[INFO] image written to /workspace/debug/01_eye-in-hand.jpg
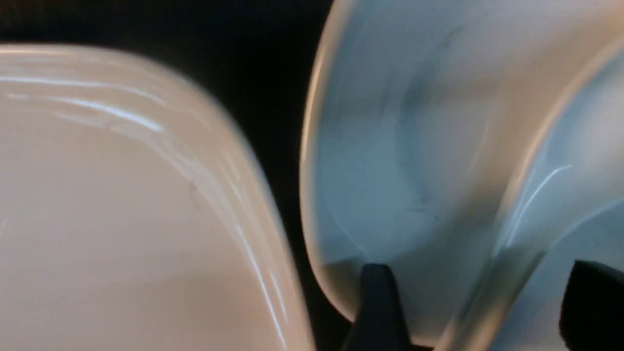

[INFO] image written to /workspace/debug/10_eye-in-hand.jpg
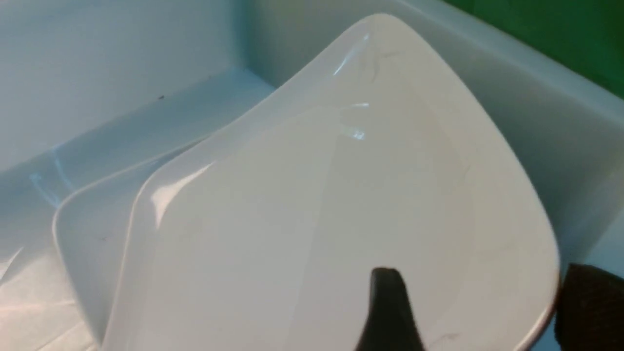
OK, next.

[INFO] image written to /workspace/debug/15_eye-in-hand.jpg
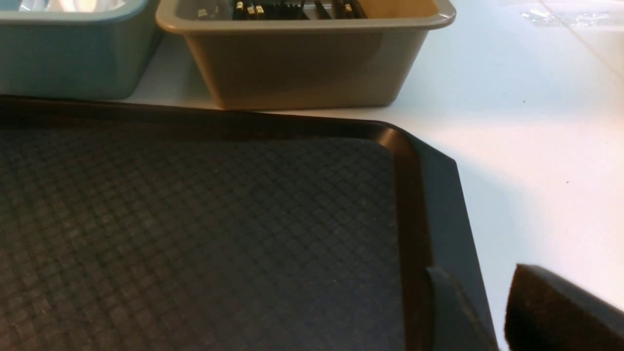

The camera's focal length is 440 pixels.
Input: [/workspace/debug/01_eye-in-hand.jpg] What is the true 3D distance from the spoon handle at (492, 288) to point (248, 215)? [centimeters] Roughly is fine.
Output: 8 cm
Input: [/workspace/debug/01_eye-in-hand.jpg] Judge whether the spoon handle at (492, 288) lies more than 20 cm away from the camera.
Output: no
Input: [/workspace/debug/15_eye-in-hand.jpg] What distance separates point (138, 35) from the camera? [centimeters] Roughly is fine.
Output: 39 cm
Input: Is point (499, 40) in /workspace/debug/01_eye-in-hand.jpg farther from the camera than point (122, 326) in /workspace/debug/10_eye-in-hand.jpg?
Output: no
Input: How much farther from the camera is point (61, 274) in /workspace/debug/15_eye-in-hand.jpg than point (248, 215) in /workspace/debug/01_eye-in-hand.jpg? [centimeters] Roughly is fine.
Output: 13 cm
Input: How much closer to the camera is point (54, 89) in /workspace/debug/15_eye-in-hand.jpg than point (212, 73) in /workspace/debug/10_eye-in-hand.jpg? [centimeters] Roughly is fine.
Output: 6 cm
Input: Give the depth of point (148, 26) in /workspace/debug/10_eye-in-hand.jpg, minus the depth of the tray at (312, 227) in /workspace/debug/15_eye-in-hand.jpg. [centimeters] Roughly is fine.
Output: 9 cm
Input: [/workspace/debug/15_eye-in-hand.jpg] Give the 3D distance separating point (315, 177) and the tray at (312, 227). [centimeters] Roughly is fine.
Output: 5 cm
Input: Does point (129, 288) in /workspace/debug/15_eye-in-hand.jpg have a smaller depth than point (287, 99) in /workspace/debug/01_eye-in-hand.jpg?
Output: no
